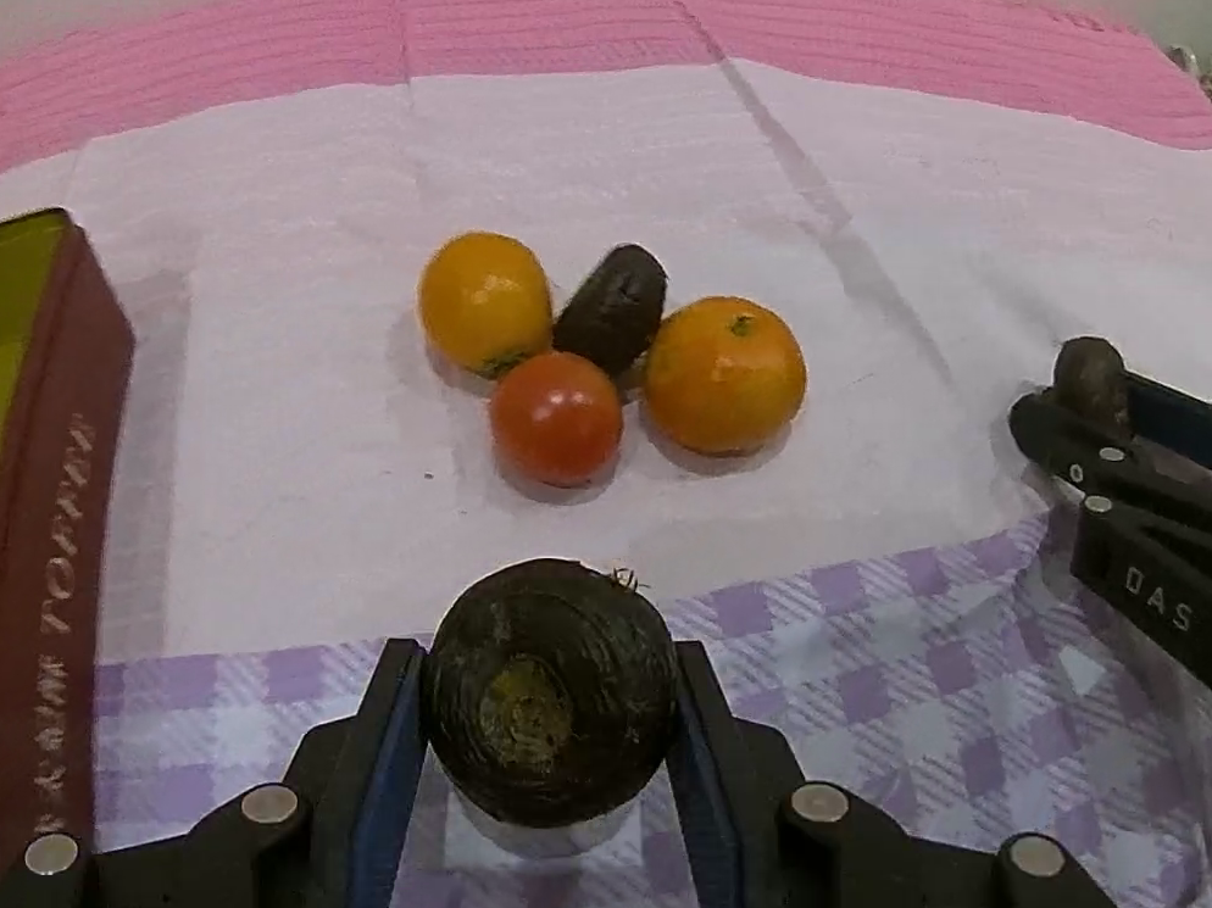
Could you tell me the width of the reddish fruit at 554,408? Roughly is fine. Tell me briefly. 3 centimeters wide.
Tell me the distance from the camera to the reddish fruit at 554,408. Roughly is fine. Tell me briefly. 17 centimeters or so.
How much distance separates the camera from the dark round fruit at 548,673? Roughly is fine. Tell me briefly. Roughly 10 centimeters from the viewpoint.
